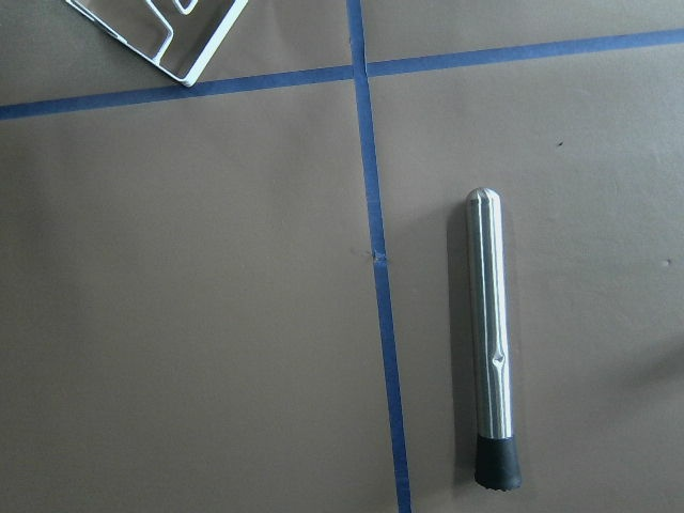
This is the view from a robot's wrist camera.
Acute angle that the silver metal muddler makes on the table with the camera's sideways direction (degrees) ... 88
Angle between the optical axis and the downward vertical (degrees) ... 3
